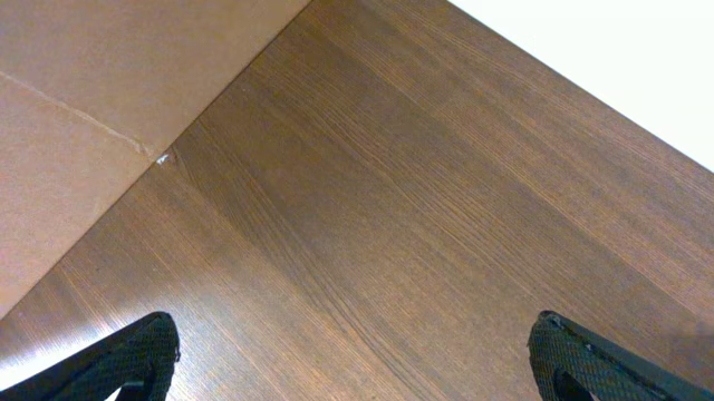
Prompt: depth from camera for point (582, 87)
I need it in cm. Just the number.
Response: 45.8

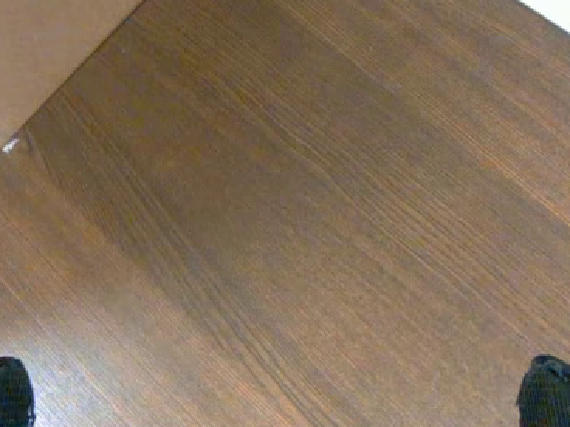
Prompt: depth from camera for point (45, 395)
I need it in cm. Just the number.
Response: 45.2

